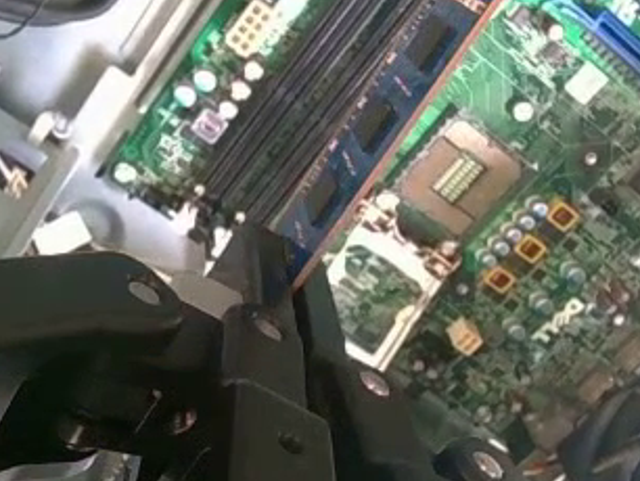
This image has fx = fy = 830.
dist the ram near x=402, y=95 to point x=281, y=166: 18cm
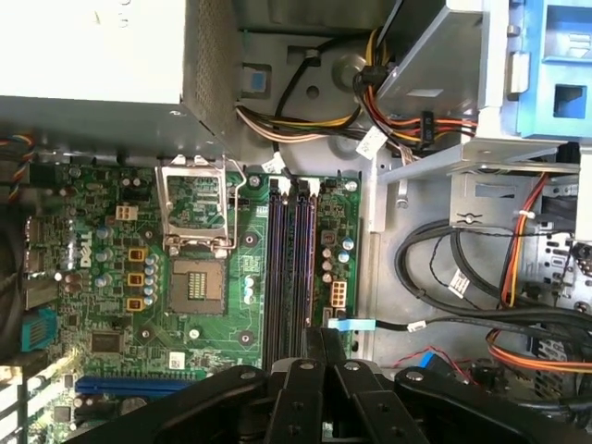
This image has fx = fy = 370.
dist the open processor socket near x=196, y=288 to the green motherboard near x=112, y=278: 6cm
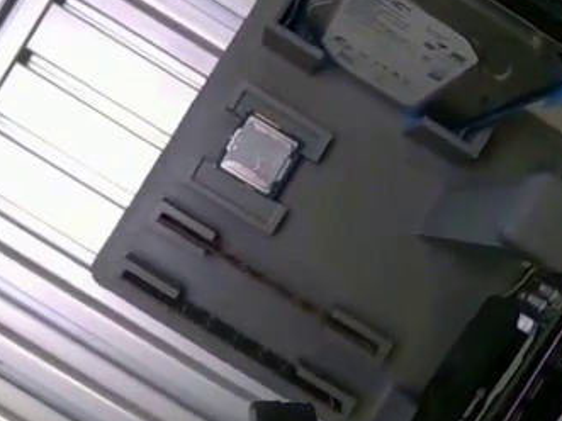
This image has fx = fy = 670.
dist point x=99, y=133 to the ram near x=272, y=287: 13cm
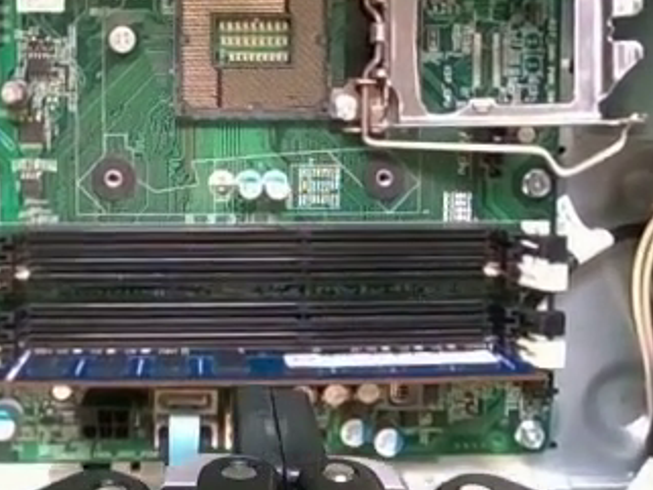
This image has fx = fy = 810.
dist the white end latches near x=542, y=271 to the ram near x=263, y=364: 8cm
